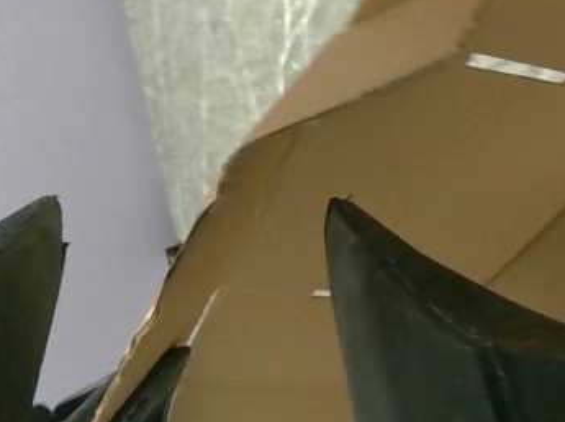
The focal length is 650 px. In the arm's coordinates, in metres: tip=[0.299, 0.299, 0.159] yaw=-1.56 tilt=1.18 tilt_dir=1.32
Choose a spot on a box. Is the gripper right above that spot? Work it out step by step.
Box: pixel (518, 102)
Spot straight below the gripper: (476, 133)
Error right in the picture: about 0.002 m
Error up in the picture: about 0.009 m
Picture right, in the arm's axes = (cos(yaw), sin(yaw)) = (cos(-1.56), sin(-1.56)) = (0.011, -1.000)
Picture up, in the arm's axes = (-sin(yaw), cos(yaw)) = (1.000, 0.011)
Move = error right * picture right + error up * picture up = 0.002 * (0.011, -1.000) + 0.009 * (1.000, 0.011) = (0.009, -0.002) m
Target = tip + move = (0.299, 0.299) + (0.009, -0.002) = (0.308, 0.297) m
Distance to move = sqrt(0.009^2 + (-0.002)^2) = 0.009 m
Lined up (within 0.02 m)? 0.009 < 0.02, so yes
